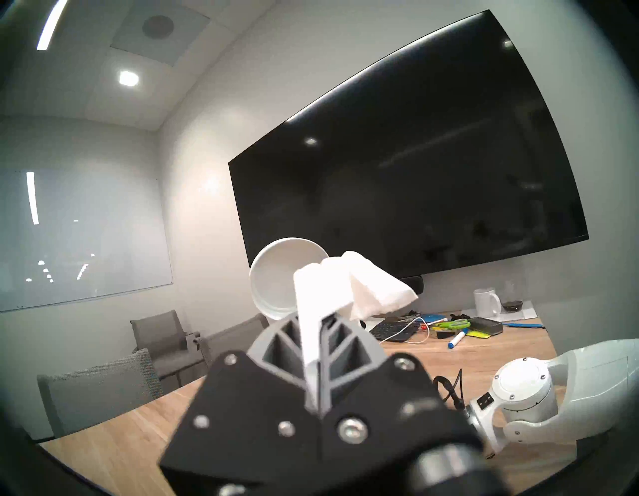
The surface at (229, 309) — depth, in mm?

Approx. 1955 mm

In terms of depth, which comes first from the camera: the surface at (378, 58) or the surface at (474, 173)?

The surface at (474, 173)

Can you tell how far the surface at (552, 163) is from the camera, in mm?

Approx. 662 mm

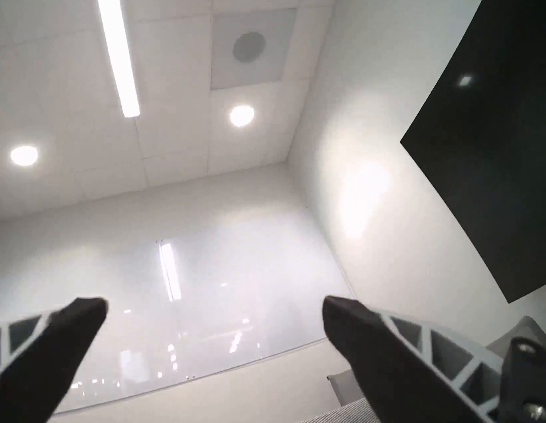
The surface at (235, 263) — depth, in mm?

Approx. 2855 mm

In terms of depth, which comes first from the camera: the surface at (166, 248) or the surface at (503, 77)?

The surface at (503, 77)

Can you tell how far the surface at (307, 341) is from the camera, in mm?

Approx. 2603 mm

